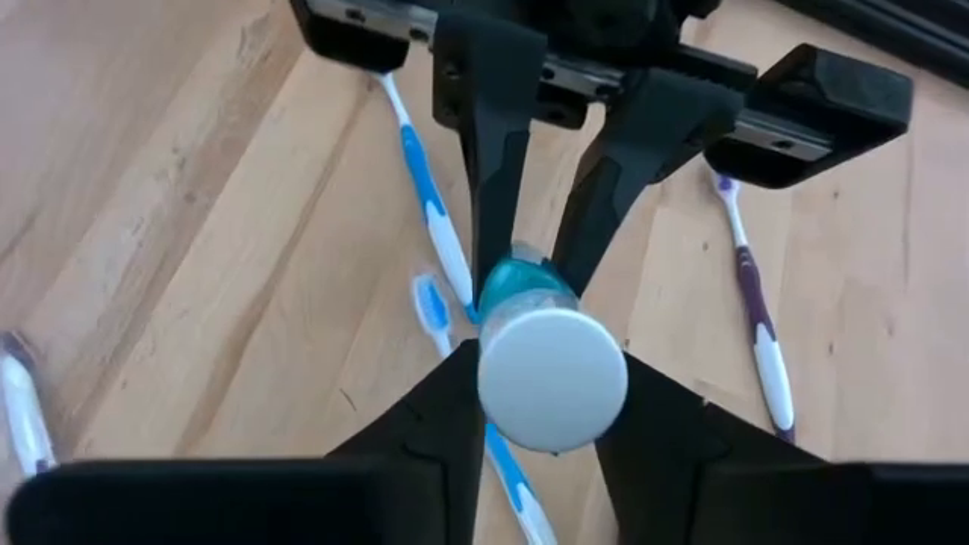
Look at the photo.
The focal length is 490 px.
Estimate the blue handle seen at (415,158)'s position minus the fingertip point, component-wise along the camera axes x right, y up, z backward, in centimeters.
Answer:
(-5.1, 8.5, -16.6)
